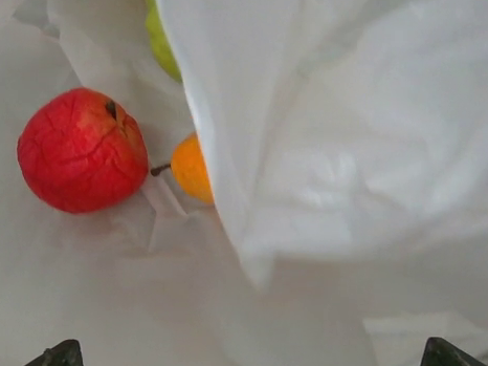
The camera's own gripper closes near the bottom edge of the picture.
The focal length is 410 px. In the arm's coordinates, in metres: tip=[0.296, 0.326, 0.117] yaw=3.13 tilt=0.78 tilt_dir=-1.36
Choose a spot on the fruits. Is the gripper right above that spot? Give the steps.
Fruits: pixel (83, 150)
Going straight down, the gripper lands at: (300, 350)
Gap right in the image ~ -0.092 m
Gap up in the image ~ 0.090 m
Image right, in the arm's axes = (cos(yaw), sin(yaw)) = (cos(3.13), sin(3.13)) = (-1.000, 0.012)
Image up, in the arm's axes = (-sin(yaw), cos(yaw)) = (-0.012, -1.000)
Move = gap right * image right + gap up * image up = -0.092 * (-1.000, 0.012) + 0.090 * (-0.012, -1.000) = (0.091, -0.091) m
Goal = tip + move = (0.296, 0.326) + (0.091, -0.091) = (0.387, 0.235) m
Distance to move = sqrt(0.091**2 + (-0.091)**2) = 0.129 m
Lined up (within 0.02 m)? 0.129 >= 0.02, so no
